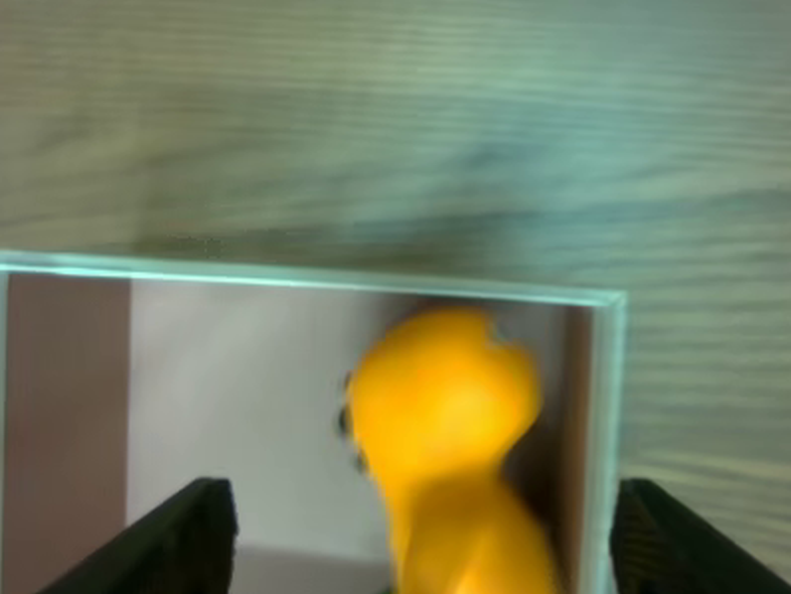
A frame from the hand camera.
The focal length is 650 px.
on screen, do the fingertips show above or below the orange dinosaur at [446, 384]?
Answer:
Below
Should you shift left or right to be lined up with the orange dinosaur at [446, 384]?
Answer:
Right
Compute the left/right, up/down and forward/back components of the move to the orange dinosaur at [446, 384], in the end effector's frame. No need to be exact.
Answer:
1 centimeter to the right, 5 centimeters down, 11 centimeters forward
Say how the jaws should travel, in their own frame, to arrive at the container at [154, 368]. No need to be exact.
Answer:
11 centimeters to the left, 8 centimeters down, 17 centimeters forward
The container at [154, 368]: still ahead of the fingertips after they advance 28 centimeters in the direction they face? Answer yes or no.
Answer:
No
